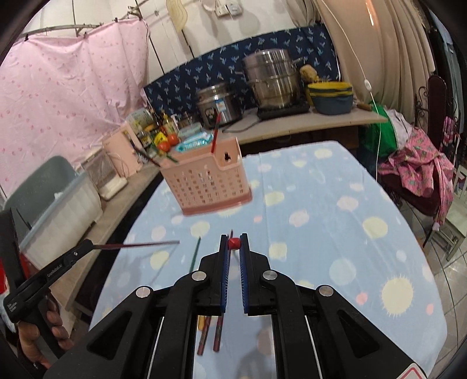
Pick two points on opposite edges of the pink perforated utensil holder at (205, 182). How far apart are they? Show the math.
Actual size ≈ 15.9 cm
Opposite edges: (197, 148), (214, 210)
Apparent size = √((214 - 197)² + (210 - 148)²) = 64 px
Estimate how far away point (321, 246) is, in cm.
27.5
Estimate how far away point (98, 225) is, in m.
0.500
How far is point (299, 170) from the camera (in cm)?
47.6
